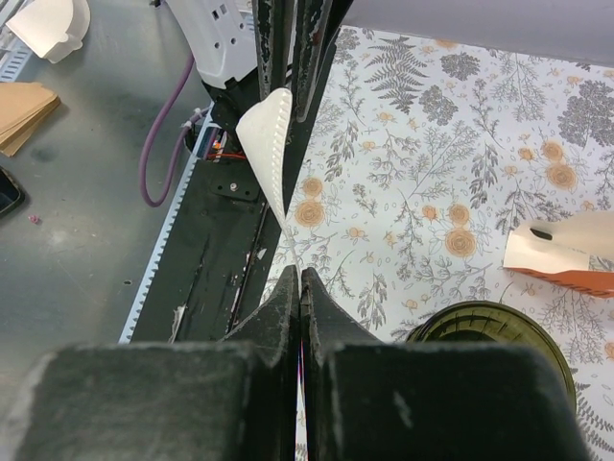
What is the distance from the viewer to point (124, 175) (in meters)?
0.54

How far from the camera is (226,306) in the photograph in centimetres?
47.1

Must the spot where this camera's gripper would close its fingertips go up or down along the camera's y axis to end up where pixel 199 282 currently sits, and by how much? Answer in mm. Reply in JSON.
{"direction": "down", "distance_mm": 48}

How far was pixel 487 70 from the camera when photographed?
1.944 ft

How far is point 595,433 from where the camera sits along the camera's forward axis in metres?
0.41

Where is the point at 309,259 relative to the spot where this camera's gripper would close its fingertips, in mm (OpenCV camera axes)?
(7, 19, 342)

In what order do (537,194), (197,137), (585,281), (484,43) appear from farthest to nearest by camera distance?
(484,43), (197,137), (537,194), (585,281)

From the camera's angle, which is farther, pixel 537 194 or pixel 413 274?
pixel 537 194

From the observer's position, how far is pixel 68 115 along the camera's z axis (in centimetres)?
58.6

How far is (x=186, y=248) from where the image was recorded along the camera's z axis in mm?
498

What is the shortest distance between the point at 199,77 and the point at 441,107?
0.39 meters

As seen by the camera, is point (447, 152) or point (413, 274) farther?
point (447, 152)

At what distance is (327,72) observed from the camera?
0.60m

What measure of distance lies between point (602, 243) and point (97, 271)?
625mm

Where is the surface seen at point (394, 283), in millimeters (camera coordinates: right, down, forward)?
(113, 66, 475)

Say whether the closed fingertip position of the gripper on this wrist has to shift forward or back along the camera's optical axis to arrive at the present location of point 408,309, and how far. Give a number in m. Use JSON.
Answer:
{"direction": "forward", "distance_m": 0.313}

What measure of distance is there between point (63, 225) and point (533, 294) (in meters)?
0.63

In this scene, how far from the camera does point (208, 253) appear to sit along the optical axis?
49.5 cm

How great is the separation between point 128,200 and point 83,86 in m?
0.23

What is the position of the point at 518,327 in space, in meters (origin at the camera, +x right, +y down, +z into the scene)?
(0.147, 0.066, 0.257)

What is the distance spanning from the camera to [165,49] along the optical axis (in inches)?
24.77

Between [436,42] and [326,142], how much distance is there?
0.878 feet

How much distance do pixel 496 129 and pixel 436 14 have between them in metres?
0.24

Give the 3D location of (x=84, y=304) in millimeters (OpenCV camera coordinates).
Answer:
(-282, 93, 476)

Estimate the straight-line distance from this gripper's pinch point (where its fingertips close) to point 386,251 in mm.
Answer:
358

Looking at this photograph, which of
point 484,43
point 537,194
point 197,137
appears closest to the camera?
point 537,194

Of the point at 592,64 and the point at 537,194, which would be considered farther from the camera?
the point at 592,64
